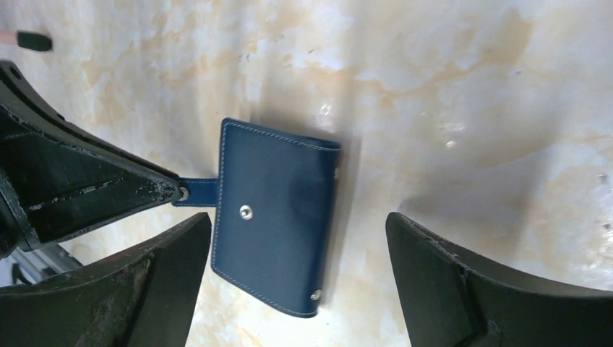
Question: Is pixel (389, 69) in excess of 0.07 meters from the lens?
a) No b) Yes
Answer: b)

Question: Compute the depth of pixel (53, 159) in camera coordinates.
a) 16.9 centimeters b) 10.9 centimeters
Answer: a)

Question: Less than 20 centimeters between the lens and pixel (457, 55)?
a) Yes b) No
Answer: a)

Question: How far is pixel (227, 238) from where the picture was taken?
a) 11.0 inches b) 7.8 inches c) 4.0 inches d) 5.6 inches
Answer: b)

